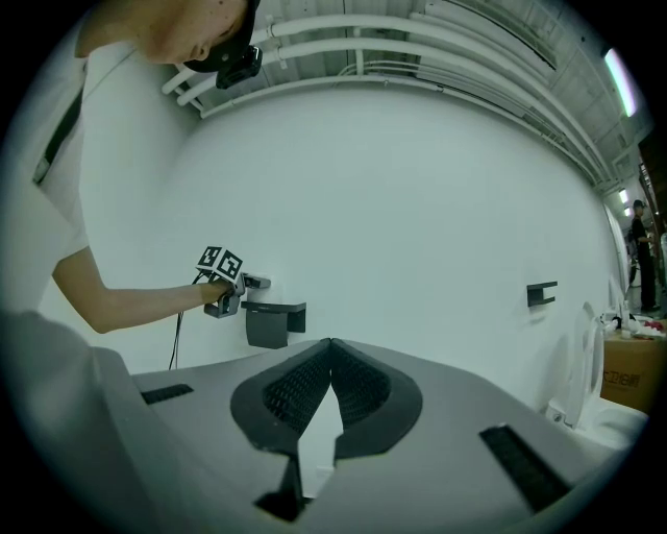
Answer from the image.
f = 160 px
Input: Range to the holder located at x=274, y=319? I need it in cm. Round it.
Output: 39 centimetres.
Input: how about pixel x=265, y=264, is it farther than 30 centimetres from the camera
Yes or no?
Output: yes
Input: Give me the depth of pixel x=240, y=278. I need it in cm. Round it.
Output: That's 32 centimetres.
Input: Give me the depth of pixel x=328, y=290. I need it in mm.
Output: About 490 millimetres from the camera.
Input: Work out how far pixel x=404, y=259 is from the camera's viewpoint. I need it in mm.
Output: I'd say 493 millimetres.
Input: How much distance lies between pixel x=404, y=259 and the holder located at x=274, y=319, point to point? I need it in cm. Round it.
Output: 43 centimetres or so.
